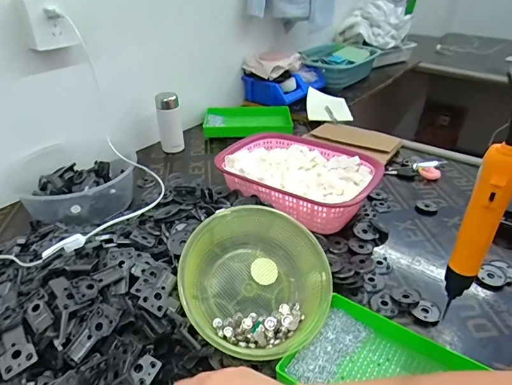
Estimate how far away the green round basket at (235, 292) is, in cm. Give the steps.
Opposite edges: (254, 205), (254, 361)
Physical size ≈ 20.7 cm
Apparent size = 361 - 205 = 156 px
Focal length ≈ 380 px
Depth = focal length * physical size / apparent size = 380 * 20.7 / 156 = 50.4 cm
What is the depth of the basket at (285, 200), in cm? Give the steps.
Opposite edges: (226, 147), (356, 214)
Physical size ≈ 29.3 cm
Apparent size = sqrt((356 - 226)^2 + (214 - 147)^2) = 146 px
Depth = focal length * physical size / apparent size = 380 * 29.3 / 146 = 76.3 cm
